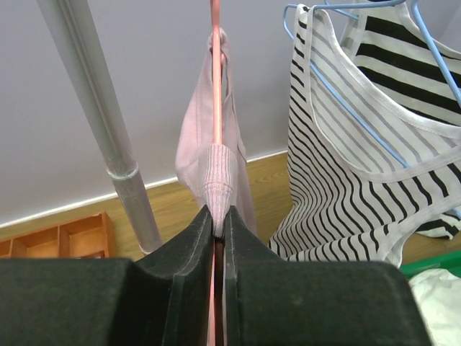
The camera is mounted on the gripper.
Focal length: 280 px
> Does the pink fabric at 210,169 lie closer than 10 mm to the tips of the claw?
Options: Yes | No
No
